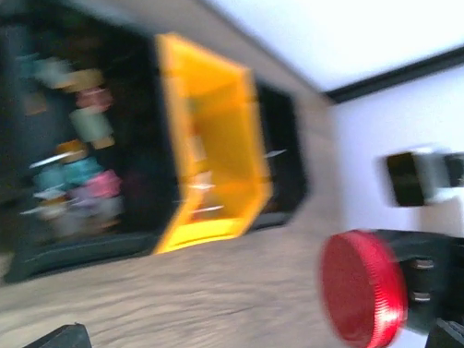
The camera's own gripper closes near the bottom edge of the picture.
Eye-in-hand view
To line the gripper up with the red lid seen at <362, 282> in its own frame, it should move 0.050 m to the right and 0.031 m down.
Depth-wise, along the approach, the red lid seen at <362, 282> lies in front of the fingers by 0.070 m.
